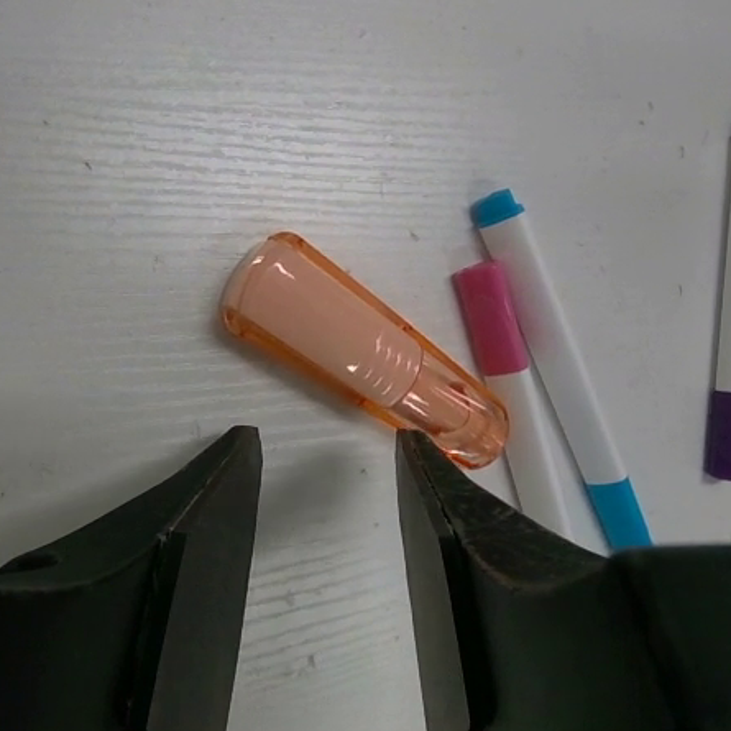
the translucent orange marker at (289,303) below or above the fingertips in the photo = above
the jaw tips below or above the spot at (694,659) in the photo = above
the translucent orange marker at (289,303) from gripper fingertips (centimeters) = 3
